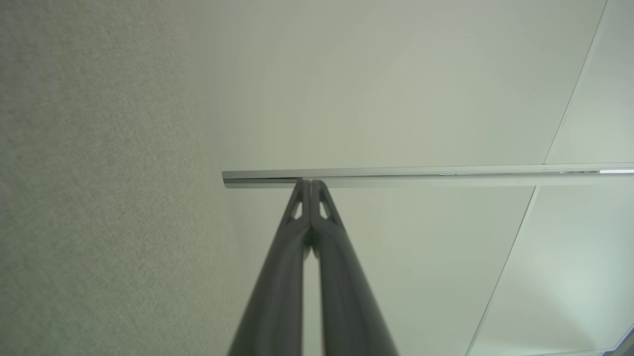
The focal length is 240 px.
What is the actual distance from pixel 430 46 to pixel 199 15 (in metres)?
0.576

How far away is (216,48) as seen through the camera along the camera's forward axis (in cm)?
60.6

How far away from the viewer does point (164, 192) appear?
0.805ft

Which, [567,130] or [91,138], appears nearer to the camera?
[91,138]

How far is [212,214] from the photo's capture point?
356mm

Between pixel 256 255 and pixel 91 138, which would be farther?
pixel 256 255

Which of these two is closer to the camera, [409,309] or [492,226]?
[492,226]

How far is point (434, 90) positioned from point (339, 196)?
1.339ft

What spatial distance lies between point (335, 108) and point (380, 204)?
0.349 metres

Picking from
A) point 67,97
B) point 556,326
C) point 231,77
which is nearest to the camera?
point 67,97

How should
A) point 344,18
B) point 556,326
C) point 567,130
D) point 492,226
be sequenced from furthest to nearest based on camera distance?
point 556,326 > point 492,226 > point 567,130 > point 344,18

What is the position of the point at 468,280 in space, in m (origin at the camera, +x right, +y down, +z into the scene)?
(0.600, 0.440, 0.936)

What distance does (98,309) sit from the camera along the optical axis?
6.45 inches

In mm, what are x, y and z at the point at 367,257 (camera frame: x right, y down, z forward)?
(189, 324, 889)

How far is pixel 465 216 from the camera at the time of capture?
32.04 inches

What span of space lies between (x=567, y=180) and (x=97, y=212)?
3.432 feet

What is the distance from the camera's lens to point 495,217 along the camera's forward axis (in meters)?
0.814

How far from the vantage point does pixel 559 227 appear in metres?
0.791

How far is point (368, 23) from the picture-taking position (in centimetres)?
58.5

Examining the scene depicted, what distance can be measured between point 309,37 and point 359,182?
0.432 meters

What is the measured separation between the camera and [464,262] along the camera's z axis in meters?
0.894

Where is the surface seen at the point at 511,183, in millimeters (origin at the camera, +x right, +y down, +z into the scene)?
(626, 46, 761)

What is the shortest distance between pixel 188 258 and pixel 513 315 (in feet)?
4.209
